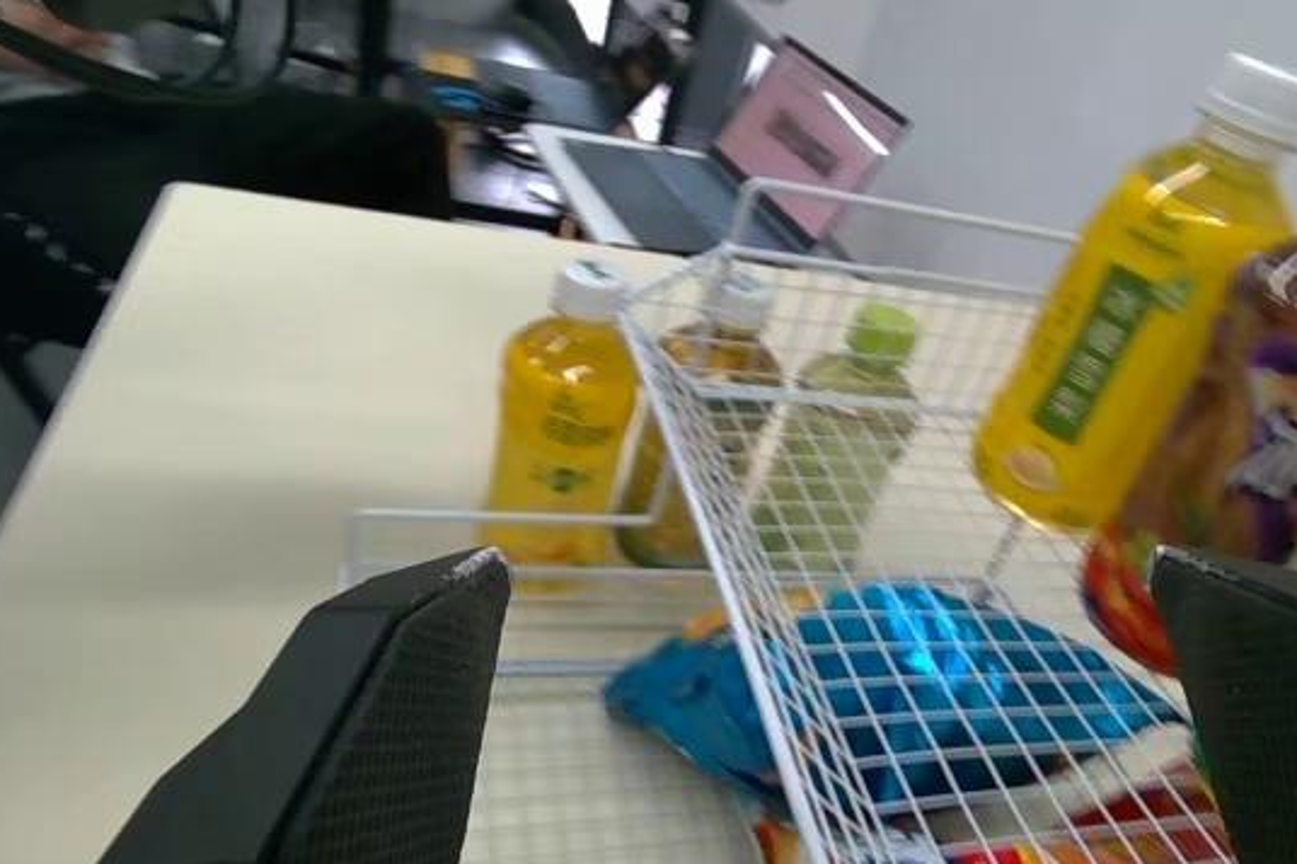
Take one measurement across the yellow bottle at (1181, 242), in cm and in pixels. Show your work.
Actual size ≈ 14.4 cm
Edges: (1014, 509), (1288, 73)
Size in pixels = sqrt((1288 - 1014)^2 + (509 - 73)^2) = 515 px
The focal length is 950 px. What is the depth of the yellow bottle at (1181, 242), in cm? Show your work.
Depth = focal length * actual size / size in pixels = 950 * 14.4 / 515 = 26.6 cm
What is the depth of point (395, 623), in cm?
7.4
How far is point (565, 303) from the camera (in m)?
0.368
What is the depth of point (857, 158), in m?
1.169
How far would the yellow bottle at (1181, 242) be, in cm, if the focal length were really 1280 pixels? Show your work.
Depth = focal length * actual size / size in pixels = 1280 * 14.4 / 515 = 35.8 cm
